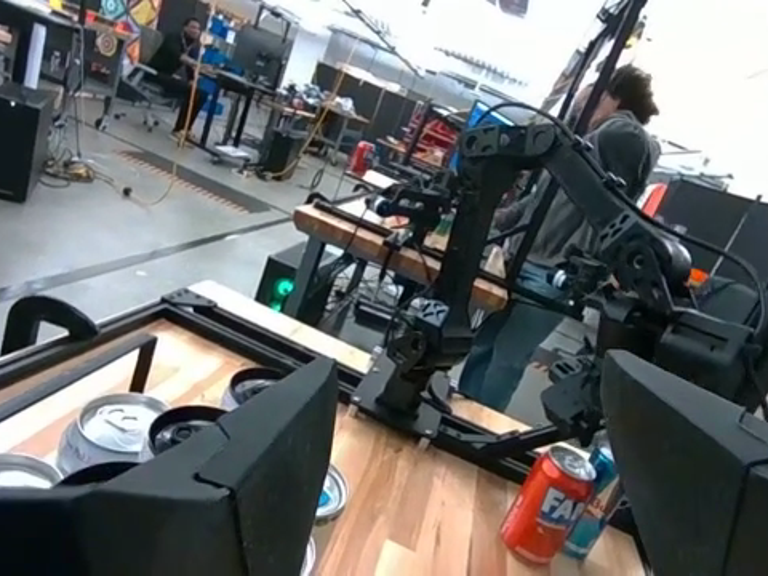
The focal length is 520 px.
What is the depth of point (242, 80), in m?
5.476
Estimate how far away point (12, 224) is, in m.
2.905
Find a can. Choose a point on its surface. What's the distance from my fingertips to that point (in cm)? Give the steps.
Where the fingertips would meet: pixel (459, 383), depth ~ 11.0 cm
Can: pixel (556, 493), depth ~ 54.4 cm
Forward = object depth - fingertip depth = 54.4 - 11.0 = 43.4 cm
Right of the fingertips ~ 14.2 cm
Down from the fingertips ~ 19.3 cm
Straight-line distance = sqrt(forward**2 + right**2 + down**2) = sqrt(43.4**2 + 14.2**2 + 19.3**2) = 49.6 cm
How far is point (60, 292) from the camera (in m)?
2.467
